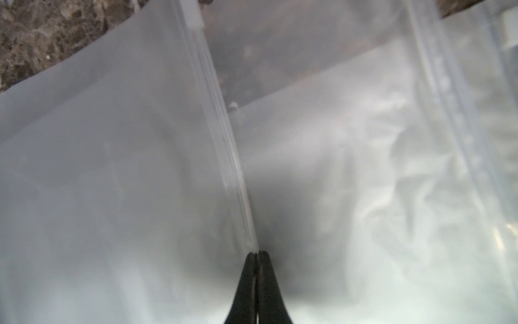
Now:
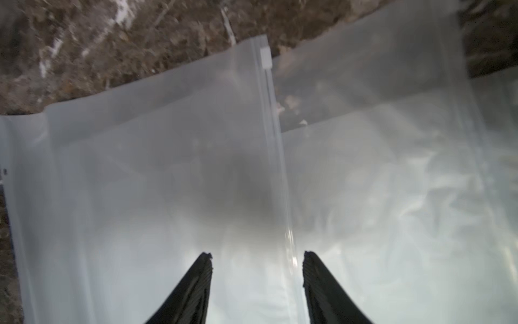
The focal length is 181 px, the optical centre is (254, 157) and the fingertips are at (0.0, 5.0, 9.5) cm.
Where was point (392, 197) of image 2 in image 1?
[351, 192]
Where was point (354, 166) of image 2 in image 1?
[299, 156]
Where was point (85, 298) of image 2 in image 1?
out of view
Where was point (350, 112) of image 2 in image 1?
[289, 84]
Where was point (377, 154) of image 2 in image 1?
[327, 137]
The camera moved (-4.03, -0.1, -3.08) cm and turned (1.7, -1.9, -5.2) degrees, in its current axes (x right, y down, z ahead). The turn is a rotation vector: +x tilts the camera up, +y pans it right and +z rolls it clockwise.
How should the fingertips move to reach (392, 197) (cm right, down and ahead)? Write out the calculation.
Match in image 1: (351, 192)
Lens distortion: small
With the camera's turn undone = (351, 192) rotated by (-1.7, 1.9, 5.2) degrees = (356, 207)
Disparity in x = 356 - 392 = -36 px
Pixels from centre = 356 - 254 = 102 px
Depth = (focal length · move right - pixels from centre · move ahead) / disparity = (181 · (-4.03) - 102 · (-3.08)) / (-36) = (-729.43 - (-314.16)) / (-36) = -415.27 / (-36) = 11.5 cm
Right of the camera = (x - centre x) · depth / focal length = (392 - 254) · 11.5 / 181 = 8.8 cm
Down from the camera = (y - centre y) · depth / focal length = (197 - 157) · 11.5 / 181 = 2.5 cm
From the fingertips = (right, down, depth) - fingertips = (8.8, 2.5, 11.5) - (0.0, 5.0, 9.5) = (8.8, -2.5, 2.0) cm
Between the fingers? no
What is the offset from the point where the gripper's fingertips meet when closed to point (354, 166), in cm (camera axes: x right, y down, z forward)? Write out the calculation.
Match in image 1: (299, 156)
Lens distortion: small
With the camera's turn undone = (299, 156) rotated by (-1.7, 1.9, 5.2) degrees = (305, 166)
Disparity in x = 305 - 354 = -49 px
Pixels from centre = 305 - 254 = 51 px
Depth = (focal length · move right - pixels from centre · move ahead) / disparity = (181 · (-4.03) - 51 · (-3.08)) / (-49) = (-729.43 - (-157.08)) / (-49) = -572.35 / (-49) = 11.7 cm
Right of the camera = (x - centre x) · depth / focal length = (354 - 254) · 11.7 / 181 = 6.5 cm
Down from the camera = (y - centre y) · depth / focal length = (166 - 157) · 11.7 / 181 = 0.6 cm
From the fingertips = (right, down, depth) - fingertips = (6.5, 0.6, 11.7) - (0.0, 5.0, 9.5) = (6.5, -4.4, 2.2) cm
Between the fingers? no
